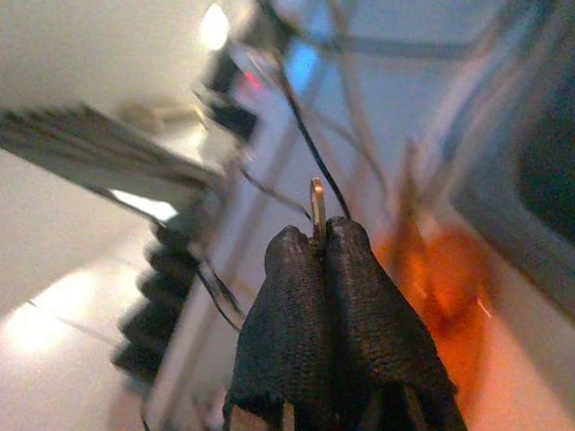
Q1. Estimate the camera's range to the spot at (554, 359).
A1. 20.2 centimetres.

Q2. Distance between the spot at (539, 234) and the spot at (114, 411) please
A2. 76.9 centimetres.

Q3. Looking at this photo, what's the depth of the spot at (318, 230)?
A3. 9.1 centimetres.

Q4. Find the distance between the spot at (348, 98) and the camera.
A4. 44.7 centimetres.

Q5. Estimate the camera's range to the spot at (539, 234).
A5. 26.5 centimetres.

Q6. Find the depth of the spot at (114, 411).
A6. 69.9 centimetres.

